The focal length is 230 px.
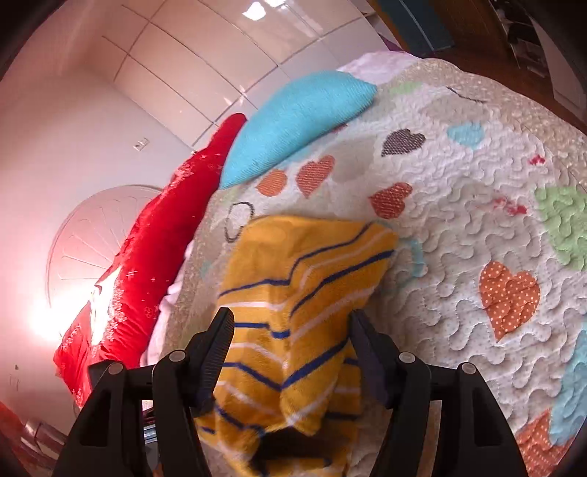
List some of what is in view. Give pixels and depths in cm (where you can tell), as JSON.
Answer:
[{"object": "heart-patterned quilt", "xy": [459, 228], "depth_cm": 16.4}, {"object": "blue pillow", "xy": [294, 121], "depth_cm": 41.6}, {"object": "striped garment", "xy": [294, 319]}]

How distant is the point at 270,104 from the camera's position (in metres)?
0.450

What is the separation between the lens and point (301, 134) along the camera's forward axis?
438 mm

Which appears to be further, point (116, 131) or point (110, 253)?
point (116, 131)

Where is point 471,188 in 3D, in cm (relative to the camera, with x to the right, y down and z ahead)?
(18.6, -6.6, 16.7)

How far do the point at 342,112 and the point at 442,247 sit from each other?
353 mm

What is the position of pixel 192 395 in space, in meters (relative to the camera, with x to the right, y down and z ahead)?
(-0.033, 0.049, 0.061)

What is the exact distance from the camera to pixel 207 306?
1.353 ft

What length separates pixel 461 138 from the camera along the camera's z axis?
0.196 m

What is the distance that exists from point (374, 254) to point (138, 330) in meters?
0.659

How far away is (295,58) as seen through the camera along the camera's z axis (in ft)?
4.346

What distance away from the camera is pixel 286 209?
1.296ft

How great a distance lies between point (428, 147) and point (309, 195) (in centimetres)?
20.7

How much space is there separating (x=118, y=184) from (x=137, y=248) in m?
1.284

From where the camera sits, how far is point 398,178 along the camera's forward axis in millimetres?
252

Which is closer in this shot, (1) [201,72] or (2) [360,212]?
(2) [360,212]

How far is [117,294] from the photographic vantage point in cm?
52.9

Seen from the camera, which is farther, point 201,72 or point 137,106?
point 137,106
